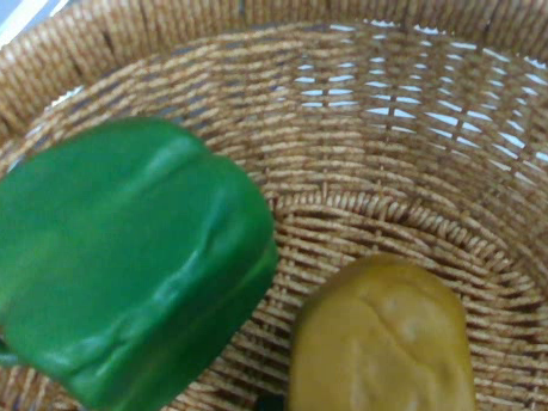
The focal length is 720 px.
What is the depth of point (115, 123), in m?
0.18
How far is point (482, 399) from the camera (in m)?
0.21
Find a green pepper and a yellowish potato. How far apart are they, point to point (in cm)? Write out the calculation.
Green pepper: pixel (112, 299), depth ≈ 16.3 cm
Yellowish potato: pixel (385, 390), depth ≈ 15.9 cm
Difference across the image ≈ 6.4 cm
Depth difference = 16.3 − 15.9 = 0.4 cm
Straight-line distance = √(difference across the image² + depth difference²) = √(6.4² + 0.4²) = 6.4 cm
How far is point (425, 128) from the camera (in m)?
0.21
